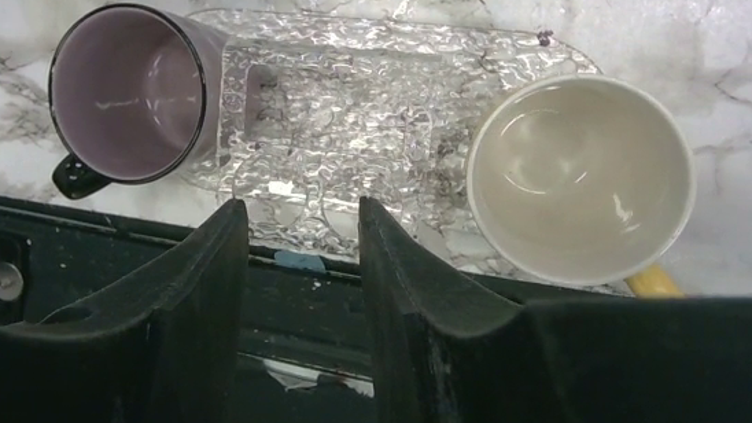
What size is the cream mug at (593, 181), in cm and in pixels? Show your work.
True size ≈ 8.0 cm
Opposite edges: (469, 163), (694, 196)
Size in pixels = √((694 - 469)² + (196 - 163)²) = 227 px
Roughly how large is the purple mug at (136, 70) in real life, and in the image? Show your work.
True size ≈ 8.7 cm
Opposite edges: (124, 183), (143, 6)
Size in pixels = √((143 - 124)² + (183 - 6)²) = 178 px
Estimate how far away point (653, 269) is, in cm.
20.5
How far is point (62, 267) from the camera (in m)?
0.39
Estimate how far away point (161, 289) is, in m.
0.09
